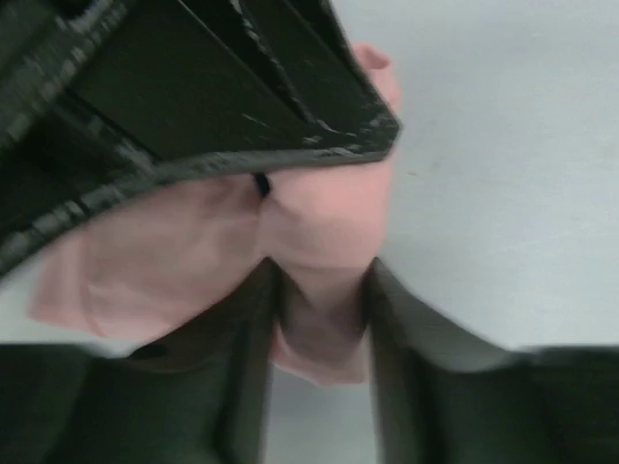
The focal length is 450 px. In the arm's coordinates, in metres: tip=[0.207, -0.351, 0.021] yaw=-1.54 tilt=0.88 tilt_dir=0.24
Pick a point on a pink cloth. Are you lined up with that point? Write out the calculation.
Pink cloth: pixel (146, 266)
Where the gripper would land if it went straight down: (321, 268)
Error right in the image ≈ -0.064 m
Error up in the image ≈ -0.001 m
Image right, in the arm's axes = (cos(yaw), sin(yaw)) = (cos(-1.54), sin(-1.54)) = (0.031, -1.000)
Image up, in the arm's axes = (-sin(yaw), cos(yaw)) = (1.000, 0.031)
Move = error right * image right + error up * image up = -0.064 * (0.031, -1.000) + (-0.001) * (1.000, 0.031) = (-0.003, 0.064) m
Target = tip + move = (0.207, -0.351) + (-0.003, 0.064) = (0.204, -0.287) m
Length of the move = sqrt((-0.003)^2 + 0.064^2) = 0.064 m
Lined up (within 0.02 m)? 0.064 >= 0.02, so no
